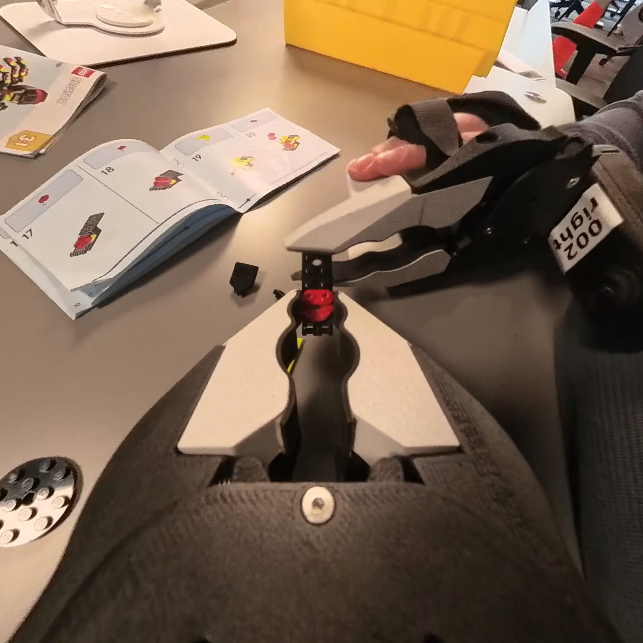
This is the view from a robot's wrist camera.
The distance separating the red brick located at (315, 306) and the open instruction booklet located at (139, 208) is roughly 14 cm.
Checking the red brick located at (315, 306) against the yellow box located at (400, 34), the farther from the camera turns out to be the yellow box.
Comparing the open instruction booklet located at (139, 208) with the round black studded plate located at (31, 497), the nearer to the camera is the round black studded plate.
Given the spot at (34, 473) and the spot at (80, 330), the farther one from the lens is the spot at (80, 330).
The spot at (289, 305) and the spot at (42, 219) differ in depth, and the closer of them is the spot at (289, 305).
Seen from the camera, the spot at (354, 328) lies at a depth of 10 cm.
